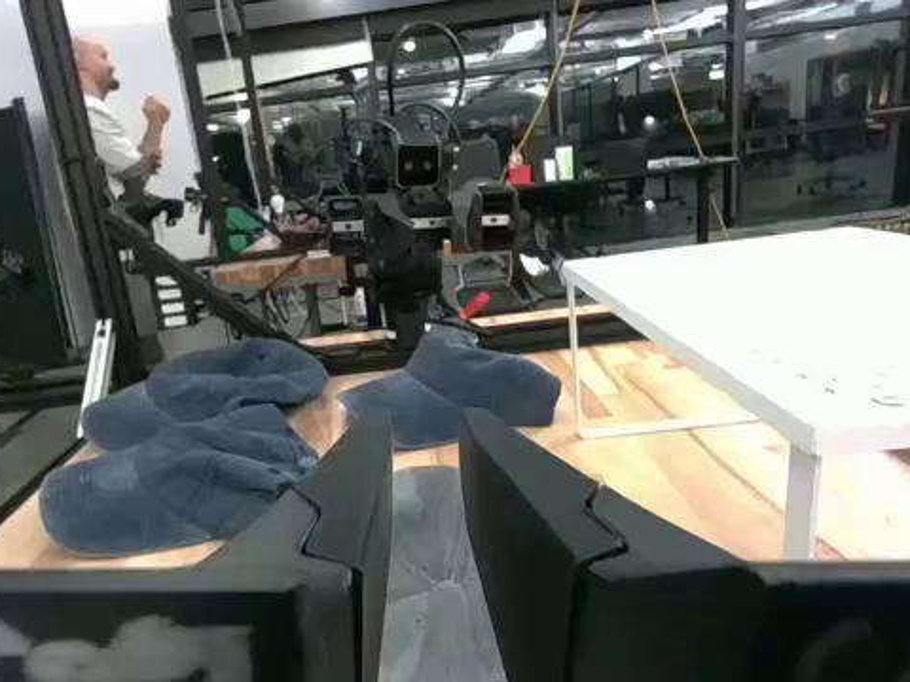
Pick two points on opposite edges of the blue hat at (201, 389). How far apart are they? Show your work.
Physical size ~ 25.5 cm
Edge pixels: (83, 419), (317, 360)
Size in pixels = sqrt((317 - 83)**2 + (419 - 360)**2) = 241 px
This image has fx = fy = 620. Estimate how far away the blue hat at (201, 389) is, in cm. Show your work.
Distance from the camera = focal length * physical size / size in pixels = 620 * 25.5 / 241 = 65.6 cm
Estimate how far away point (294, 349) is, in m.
0.727
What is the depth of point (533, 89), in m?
4.905
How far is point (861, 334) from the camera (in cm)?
27.2
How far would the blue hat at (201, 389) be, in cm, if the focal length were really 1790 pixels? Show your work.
Distance from the camera = focal length * physical size / size in pixels = 1790 * 25.5 / 241 = 189.4 cm
